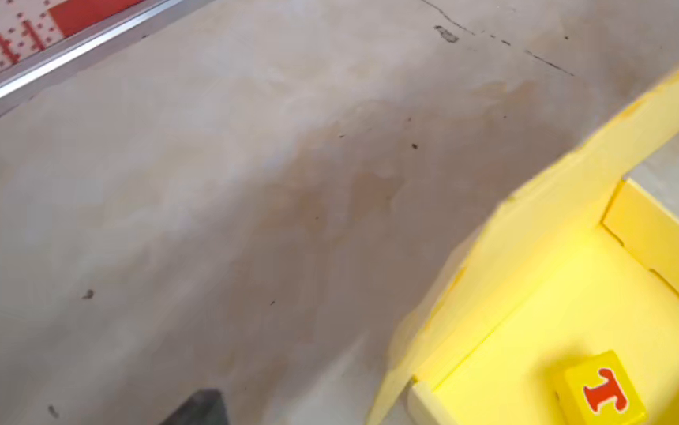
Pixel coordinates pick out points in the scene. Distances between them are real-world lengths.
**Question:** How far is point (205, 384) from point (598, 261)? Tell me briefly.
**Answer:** The straight-line distance between point (205, 384) and point (598, 261) is 206 millimeters.

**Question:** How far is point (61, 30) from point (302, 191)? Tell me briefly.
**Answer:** The straight-line distance between point (61, 30) and point (302, 191) is 234 millimeters.

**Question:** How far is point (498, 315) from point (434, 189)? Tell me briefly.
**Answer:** The straight-line distance between point (498, 315) and point (434, 189) is 82 millimeters.

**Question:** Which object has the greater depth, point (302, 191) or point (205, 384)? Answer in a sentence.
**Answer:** Of point (302, 191) and point (205, 384), the one with the larger depth is point (302, 191).

